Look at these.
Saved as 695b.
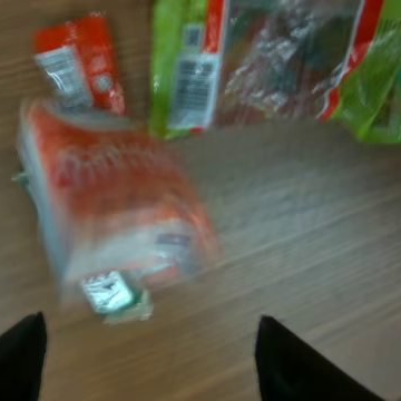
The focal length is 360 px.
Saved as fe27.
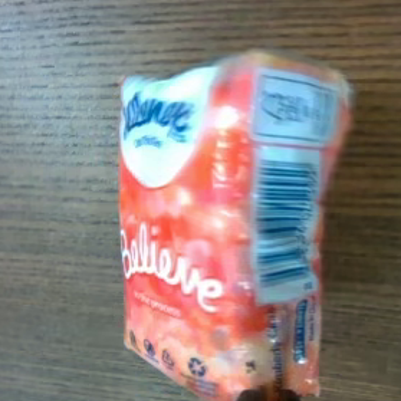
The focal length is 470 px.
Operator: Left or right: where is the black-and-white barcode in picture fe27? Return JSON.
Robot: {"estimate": "right"}
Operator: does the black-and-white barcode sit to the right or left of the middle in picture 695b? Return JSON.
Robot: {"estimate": "left"}
